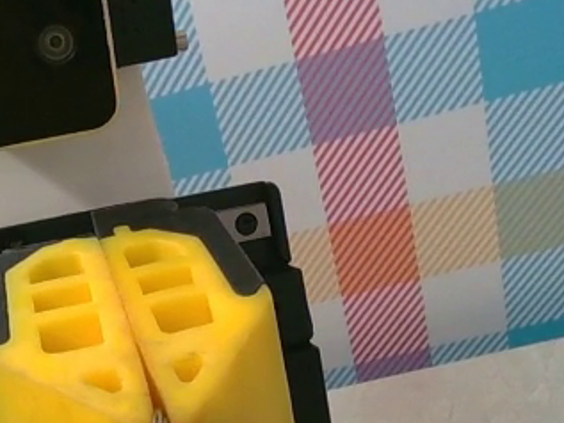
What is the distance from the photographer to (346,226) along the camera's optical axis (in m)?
0.767

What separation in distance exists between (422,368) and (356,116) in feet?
0.896

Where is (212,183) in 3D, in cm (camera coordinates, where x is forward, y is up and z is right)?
(73.1, 2.8, -7.3)

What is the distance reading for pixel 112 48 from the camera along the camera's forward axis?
0.507 ft

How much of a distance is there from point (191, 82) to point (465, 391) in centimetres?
40.7

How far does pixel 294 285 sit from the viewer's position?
18.5 cm

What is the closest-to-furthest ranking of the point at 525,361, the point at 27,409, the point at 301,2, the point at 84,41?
1. the point at 27,409
2. the point at 84,41
3. the point at 301,2
4. the point at 525,361

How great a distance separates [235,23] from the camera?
69.2 centimetres

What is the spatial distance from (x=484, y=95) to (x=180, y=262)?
664 millimetres

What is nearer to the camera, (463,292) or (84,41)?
(84,41)

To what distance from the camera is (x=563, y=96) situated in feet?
2.499

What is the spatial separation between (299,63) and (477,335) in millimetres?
371

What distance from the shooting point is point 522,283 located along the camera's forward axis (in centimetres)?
81.9

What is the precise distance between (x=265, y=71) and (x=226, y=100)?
0.153ft

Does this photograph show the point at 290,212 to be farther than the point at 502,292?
No

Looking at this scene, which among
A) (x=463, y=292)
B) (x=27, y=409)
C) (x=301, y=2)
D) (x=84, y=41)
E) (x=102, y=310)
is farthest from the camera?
(x=463, y=292)

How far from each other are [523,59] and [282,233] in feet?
2.048

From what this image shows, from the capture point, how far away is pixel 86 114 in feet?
0.512

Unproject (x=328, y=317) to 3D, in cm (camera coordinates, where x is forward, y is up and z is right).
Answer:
(79.6, -11.9, 5.0)

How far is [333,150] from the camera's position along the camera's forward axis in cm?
74.1

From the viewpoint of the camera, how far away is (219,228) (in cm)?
14.6

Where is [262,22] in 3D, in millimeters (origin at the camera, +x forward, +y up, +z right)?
(695, 181, -21)

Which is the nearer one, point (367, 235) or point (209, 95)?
point (209, 95)
